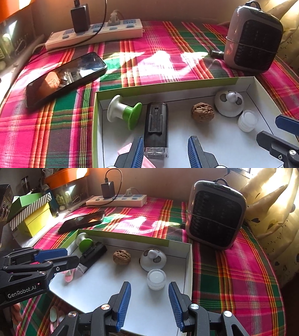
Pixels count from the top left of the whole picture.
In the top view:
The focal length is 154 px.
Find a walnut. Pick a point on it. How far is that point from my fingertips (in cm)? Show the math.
Where the fingertips would meet: at (164, 141), depth ≈ 13.1 cm
Walnut: at (202, 112), depth ≈ 17.6 cm
Ahead = object depth - fingertip depth = 17.6 - 13.1 = 4.5 cm
Right of the fingertips ≈ 4.5 cm
Down from the fingertips ≈ -2.2 cm
Straight-line distance = sqrt(ahead^2 + right^2 + down^2) = sqrt(4.5^2 + 4.5^2 + (-2.2)^2) = 6.7 cm
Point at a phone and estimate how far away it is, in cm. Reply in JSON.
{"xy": [65, 77], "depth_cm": 21.8}
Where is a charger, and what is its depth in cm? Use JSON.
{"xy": [95, 34], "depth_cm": 30.1}
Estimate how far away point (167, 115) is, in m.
0.179
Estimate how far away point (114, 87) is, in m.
0.222
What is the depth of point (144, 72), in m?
0.252
